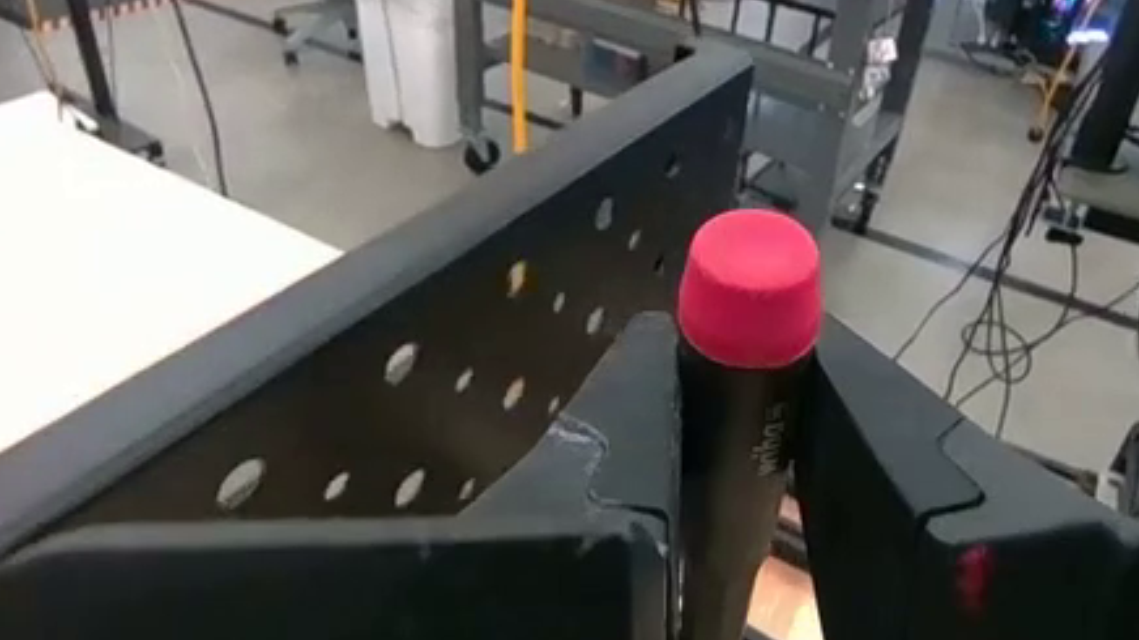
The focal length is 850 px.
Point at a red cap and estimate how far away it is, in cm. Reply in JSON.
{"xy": [748, 283], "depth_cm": 8.6}
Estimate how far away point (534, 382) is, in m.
0.150
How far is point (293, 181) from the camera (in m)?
2.656
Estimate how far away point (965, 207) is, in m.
2.891
